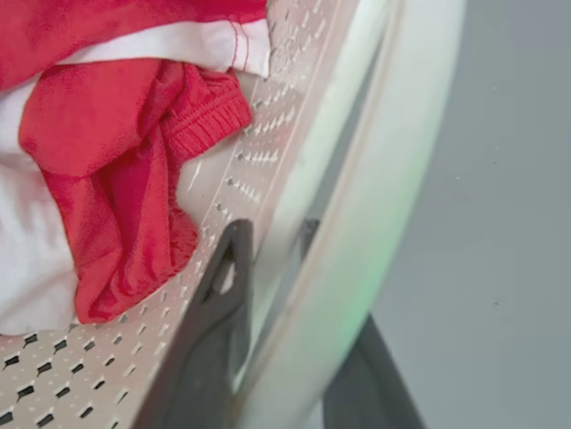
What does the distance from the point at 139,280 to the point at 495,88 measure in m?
0.361

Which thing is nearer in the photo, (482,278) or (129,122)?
(129,122)

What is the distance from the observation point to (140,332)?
0.577 feet

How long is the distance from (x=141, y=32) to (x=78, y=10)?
2.1 centimetres

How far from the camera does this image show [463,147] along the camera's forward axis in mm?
417

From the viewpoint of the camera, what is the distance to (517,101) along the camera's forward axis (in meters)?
0.415

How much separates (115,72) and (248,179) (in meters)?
0.059

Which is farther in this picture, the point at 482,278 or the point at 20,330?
the point at 482,278

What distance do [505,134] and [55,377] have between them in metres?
0.395

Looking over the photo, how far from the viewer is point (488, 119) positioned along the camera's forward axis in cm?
41.6

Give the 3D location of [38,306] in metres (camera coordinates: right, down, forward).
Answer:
(-0.087, 0.032, 0.162)

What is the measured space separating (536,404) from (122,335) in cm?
42.7

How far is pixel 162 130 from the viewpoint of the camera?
17.6 centimetres

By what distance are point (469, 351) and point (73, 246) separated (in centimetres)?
38.6

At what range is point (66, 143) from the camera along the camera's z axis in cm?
15.5

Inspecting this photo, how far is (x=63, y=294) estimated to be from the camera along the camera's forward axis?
6.54 inches

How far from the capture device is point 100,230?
0.552 ft

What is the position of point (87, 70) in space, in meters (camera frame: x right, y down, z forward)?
(-0.068, -0.049, 0.157)

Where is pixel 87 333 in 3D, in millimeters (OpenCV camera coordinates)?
(-74, 44, 174)

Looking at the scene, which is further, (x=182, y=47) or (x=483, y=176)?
(x=483, y=176)

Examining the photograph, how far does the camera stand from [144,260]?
175 millimetres
